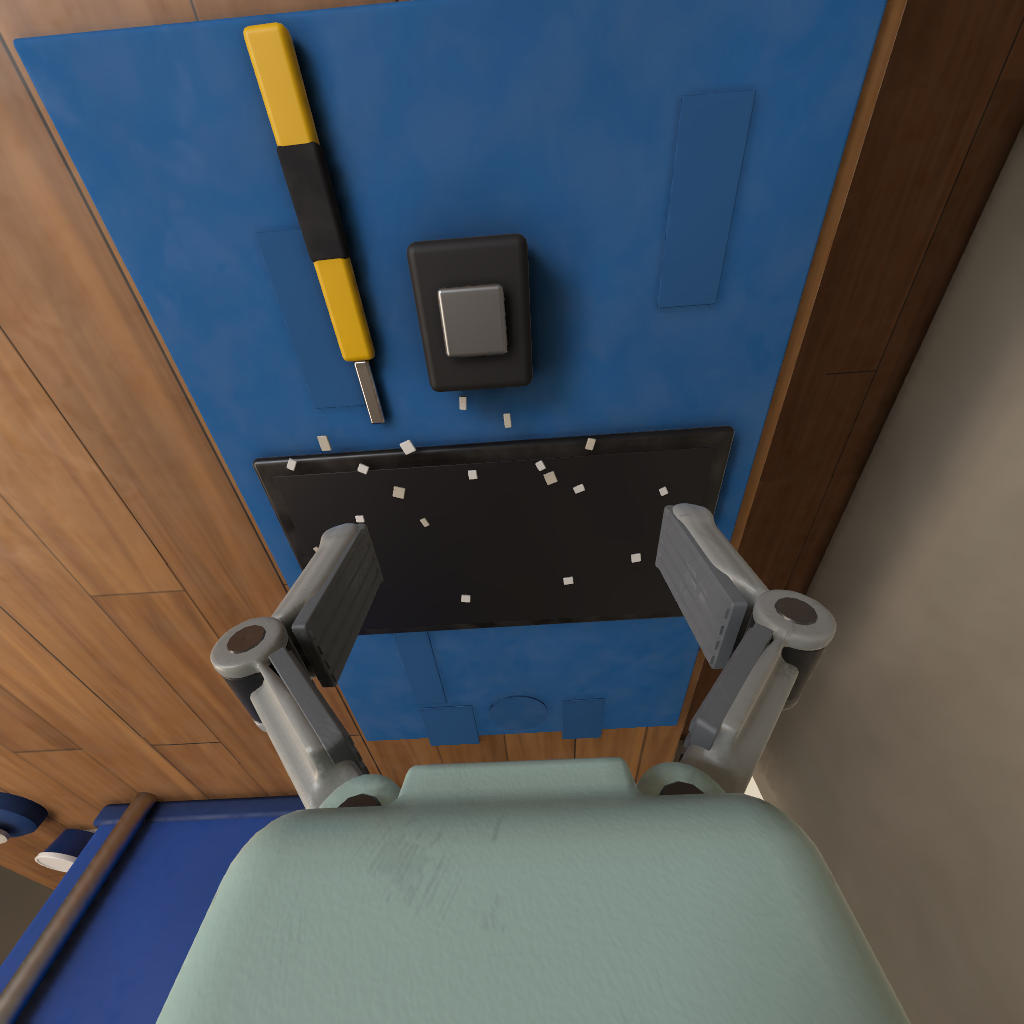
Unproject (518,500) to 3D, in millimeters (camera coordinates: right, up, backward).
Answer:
(7, 12, -428)

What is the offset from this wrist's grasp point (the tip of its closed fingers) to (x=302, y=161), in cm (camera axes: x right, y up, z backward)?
(-14.7, 25.5, -14.1)

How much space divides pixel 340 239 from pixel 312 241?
0.021m

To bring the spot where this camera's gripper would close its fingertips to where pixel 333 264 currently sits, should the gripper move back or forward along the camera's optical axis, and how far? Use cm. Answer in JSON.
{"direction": "forward", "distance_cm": 17.5}

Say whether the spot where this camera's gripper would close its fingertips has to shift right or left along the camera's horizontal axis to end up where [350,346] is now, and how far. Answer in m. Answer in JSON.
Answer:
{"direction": "left", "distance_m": 0.141}

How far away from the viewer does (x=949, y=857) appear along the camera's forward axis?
1079 mm

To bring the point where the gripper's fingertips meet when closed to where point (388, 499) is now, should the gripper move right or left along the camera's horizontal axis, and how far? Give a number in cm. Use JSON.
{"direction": "left", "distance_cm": 13.3}

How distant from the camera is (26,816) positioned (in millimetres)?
831

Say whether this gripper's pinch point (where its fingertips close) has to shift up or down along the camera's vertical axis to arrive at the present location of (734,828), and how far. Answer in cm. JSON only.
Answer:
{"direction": "down", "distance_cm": 2.5}

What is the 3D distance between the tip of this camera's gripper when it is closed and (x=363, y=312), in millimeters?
296

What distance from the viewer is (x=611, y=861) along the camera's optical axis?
0.043m

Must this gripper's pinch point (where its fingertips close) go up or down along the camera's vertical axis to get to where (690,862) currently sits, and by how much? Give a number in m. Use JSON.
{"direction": "down", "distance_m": 0.027}

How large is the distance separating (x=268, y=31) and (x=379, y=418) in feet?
0.817

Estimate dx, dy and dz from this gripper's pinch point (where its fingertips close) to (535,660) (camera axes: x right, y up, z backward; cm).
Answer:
(3.4, -21.4, -46.5)

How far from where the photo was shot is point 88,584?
0.516 meters

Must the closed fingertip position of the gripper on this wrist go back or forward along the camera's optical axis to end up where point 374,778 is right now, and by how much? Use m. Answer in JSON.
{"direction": "back", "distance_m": 0.072}

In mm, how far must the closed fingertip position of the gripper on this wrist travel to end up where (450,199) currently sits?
300

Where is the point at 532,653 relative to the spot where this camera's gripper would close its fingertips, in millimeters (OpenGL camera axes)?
(29, -200, -456)

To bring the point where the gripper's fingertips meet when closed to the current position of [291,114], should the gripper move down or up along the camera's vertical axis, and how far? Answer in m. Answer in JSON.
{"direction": "up", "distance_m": 0.275}
